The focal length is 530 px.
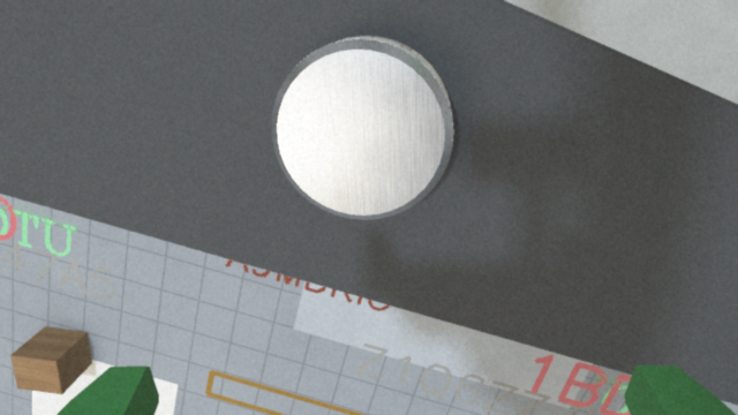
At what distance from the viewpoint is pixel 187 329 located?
0.336m

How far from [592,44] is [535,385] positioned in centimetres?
19.7

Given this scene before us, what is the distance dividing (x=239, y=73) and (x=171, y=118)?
0.154 ft

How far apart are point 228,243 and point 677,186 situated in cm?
24.3

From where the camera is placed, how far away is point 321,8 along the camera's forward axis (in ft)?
0.851

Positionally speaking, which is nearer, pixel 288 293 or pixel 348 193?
pixel 348 193

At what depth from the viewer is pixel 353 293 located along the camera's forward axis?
0.314m

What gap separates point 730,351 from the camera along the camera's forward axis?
0.299m

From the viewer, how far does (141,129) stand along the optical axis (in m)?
0.292

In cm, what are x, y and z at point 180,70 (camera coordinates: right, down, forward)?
(-9.8, -7.1, 27.8)

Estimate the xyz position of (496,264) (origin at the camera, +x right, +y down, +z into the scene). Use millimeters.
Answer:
(71, 32, 297)

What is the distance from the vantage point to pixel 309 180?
0.254 m

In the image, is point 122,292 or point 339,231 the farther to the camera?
point 122,292

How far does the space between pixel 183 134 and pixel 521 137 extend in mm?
179

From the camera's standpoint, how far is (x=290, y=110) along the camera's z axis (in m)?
0.243

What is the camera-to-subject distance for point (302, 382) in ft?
1.118

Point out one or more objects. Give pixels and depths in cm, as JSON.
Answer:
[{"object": "can", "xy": [363, 127], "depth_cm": 24.2}, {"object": "block", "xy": [52, 360], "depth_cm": 31.8}]

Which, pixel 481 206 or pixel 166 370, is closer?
pixel 481 206
